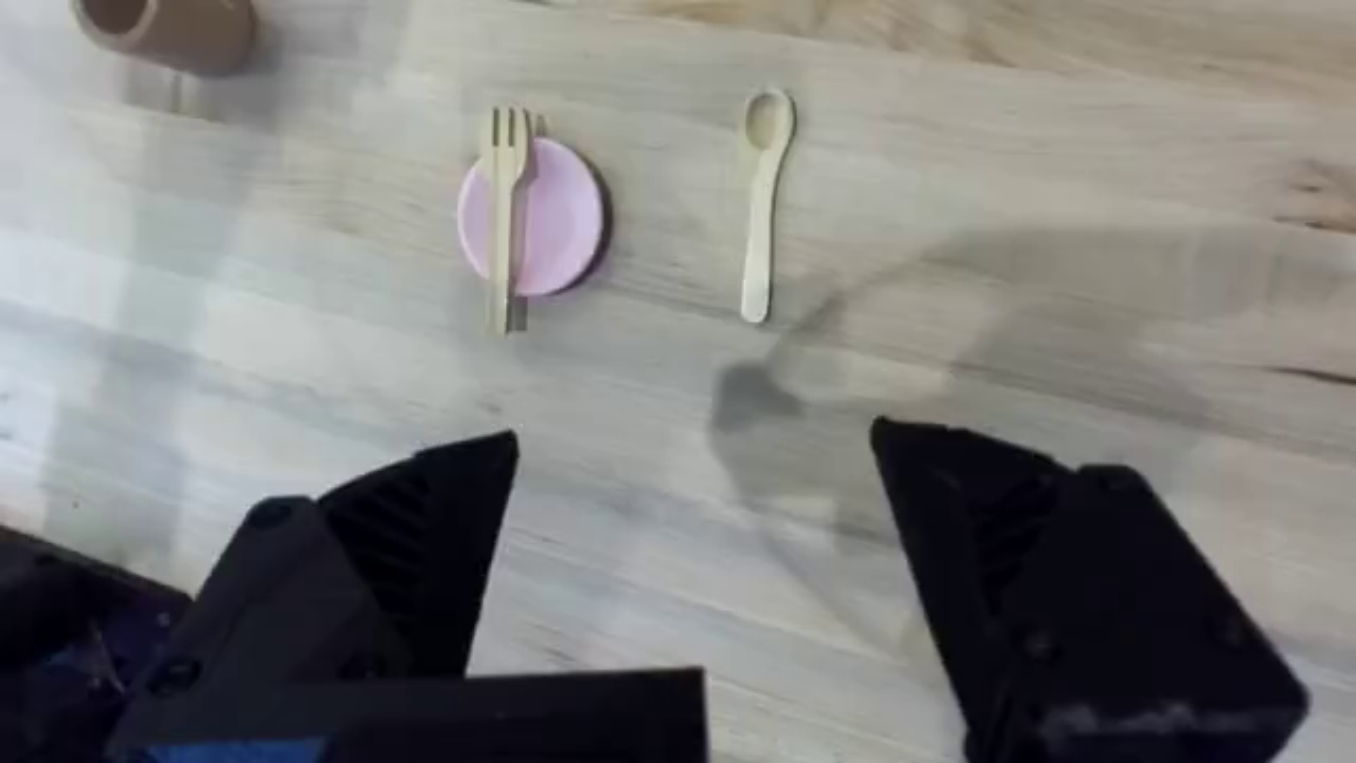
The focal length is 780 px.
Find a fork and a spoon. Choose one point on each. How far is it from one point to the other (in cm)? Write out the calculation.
Fork: pixel (505, 138), depth ≈ 40.1 cm
Spoon: pixel (770, 113), depth ≈ 36.5 cm
Offset across the image ≈ 13.3 cm
Depth offset = 40.1 − 36.5 = 3.6 cm
Distance = √(offset across the image² + depth offset²) = √(13.3² + 3.6²) = 13.8 cm
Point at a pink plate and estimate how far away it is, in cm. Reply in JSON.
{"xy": [562, 198], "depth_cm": 39.1}
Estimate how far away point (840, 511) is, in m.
0.378
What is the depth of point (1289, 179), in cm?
31.7
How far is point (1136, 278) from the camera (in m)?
0.335
